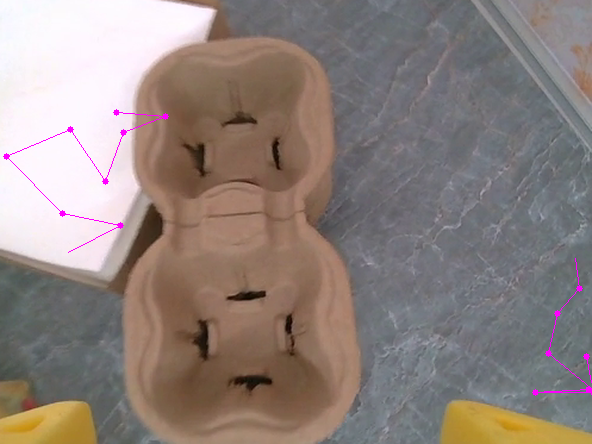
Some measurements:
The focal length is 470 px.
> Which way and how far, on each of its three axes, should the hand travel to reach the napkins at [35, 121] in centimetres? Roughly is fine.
Move the gripper 16 cm to the left, 1 cm up and 25 cm forward.
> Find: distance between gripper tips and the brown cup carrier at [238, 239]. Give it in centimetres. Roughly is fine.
14 cm.
